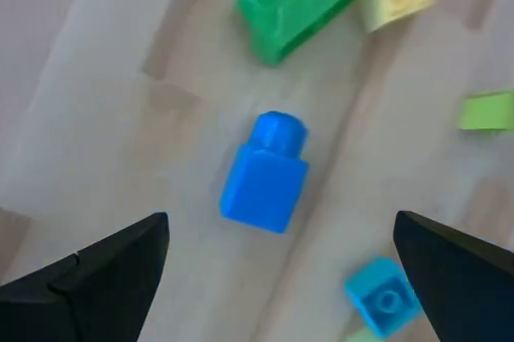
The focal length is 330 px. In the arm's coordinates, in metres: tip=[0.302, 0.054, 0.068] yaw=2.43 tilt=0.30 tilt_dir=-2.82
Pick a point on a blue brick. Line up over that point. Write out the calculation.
Blue brick: pixel (266, 185)
Going straight down, the gripper lands at: (260, 197)
Gap right in the picture ≈ 0.003 m
Gap up in the picture ≈ 0.006 m
Picture right, in the arm's axes = (cos(yaw), sin(yaw)) = (cos(2.43), sin(2.43)) = (-0.757, 0.653)
Picture up, in the arm's axes = (-sin(yaw), cos(yaw)) = (-0.653, -0.757)
Move = gap right × picture right + gap up × picture up = 0.003 × (-0.757, 0.653) + 0.006 × (-0.653, -0.757) = (-0.006, -0.003) m
Target = tip + move = (0.302, 0.054) + (-0.006, -0.003) = (0.296, 0.051) m
Length of the move = √((-0.006)² + (-0.003)²) = 0.007 m
Lined up to begin with (within 0.02 m)? 0.007 < 0.02, so yes
